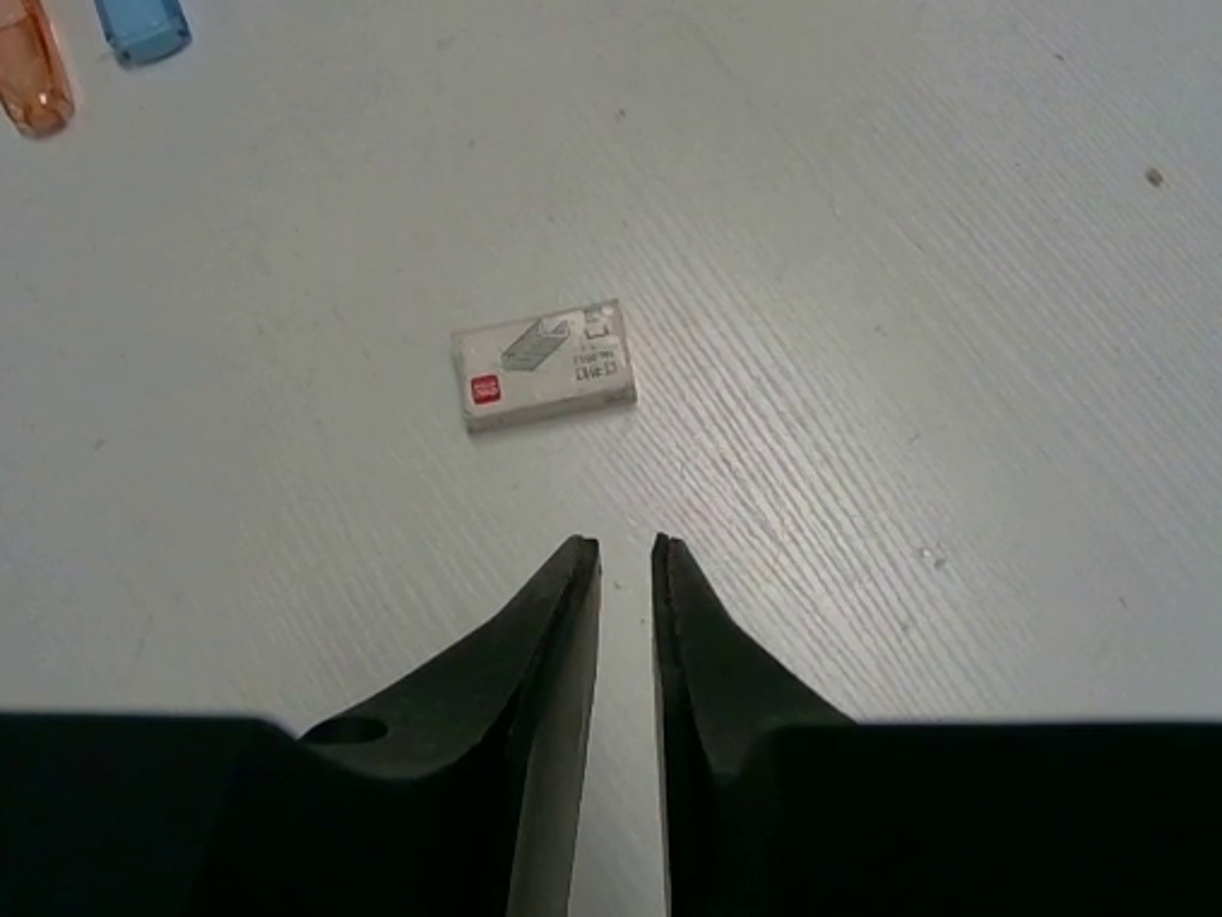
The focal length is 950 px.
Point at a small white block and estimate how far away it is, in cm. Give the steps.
Location: (564, 359)
Edges: (460, 382), (626, 349)
Size in pixels = sqrt((626 - 460)^2 + (382 - 349)^2) = 169 px
Actual size: about 5.3 cm
Distance = focal length * actual size / size in pixels = 950 * 5.3 / 169 = 29.8 cm
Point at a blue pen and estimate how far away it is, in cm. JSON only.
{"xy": [147, 32], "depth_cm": 32.6}
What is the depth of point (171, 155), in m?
0.329
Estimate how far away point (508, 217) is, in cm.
32.3
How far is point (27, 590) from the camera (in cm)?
29.5
